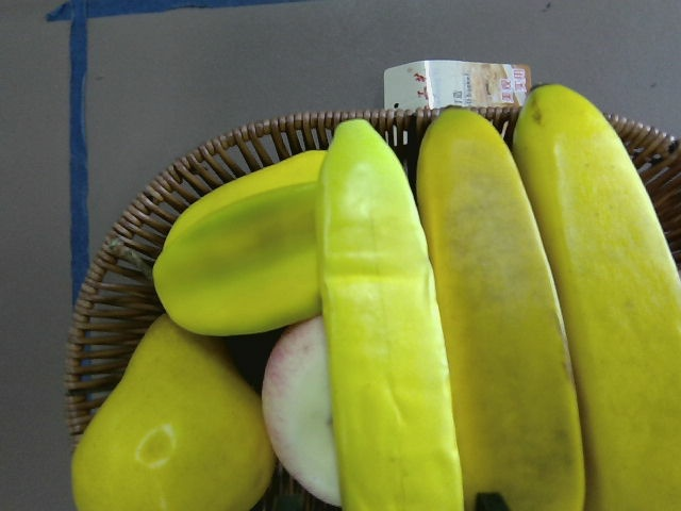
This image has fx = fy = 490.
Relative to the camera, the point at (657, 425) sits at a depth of 13.4 cm.
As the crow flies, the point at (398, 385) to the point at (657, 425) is 7.2 cm.
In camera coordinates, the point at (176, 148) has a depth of 25.6 cm.
